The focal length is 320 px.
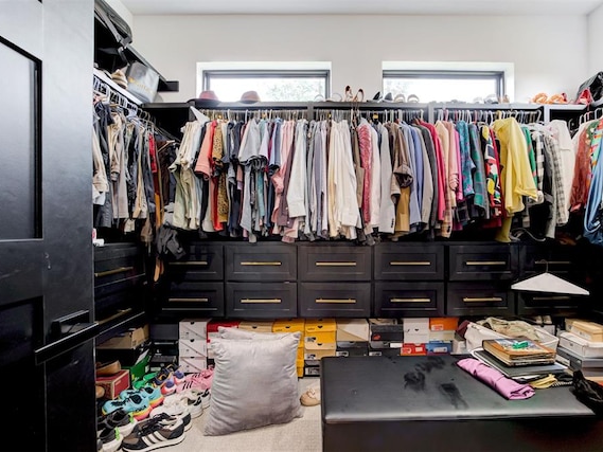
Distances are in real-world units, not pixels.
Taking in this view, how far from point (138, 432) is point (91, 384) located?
1.04 m

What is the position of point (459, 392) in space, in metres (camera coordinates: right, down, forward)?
(0.62, 0.65, 1.22)

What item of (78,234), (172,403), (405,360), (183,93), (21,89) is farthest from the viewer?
(183,93)

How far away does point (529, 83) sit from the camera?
2.59 metres

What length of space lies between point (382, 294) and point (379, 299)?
0.10ft

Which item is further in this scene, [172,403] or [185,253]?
[185,253]

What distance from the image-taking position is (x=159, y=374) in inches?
84.4

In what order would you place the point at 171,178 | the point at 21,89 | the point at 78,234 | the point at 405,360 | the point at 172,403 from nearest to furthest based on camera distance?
the point at 21,89
the point at 78,234
the point at 405,360
the point at 172,403
the point at 171,178

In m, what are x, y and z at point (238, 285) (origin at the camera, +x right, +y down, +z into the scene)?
(-0.42, 0.40, 2.17)

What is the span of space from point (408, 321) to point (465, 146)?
1.22 meters

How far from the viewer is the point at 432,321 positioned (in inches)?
85.8

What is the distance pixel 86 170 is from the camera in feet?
2.55

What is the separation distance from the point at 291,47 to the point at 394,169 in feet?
5.00

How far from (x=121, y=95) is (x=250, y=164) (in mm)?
976

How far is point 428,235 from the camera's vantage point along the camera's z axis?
210cm

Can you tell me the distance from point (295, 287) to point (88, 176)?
153 cm

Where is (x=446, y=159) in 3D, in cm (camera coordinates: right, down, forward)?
(93, -43, 198)

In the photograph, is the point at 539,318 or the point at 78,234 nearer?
the point at 78,234

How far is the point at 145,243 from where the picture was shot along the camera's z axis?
2119 millimetres

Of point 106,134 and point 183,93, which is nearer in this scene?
point 106,134

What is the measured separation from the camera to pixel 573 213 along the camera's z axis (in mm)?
2061

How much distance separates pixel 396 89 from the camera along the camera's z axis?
2.80 meters

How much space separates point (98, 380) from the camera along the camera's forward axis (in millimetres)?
1877
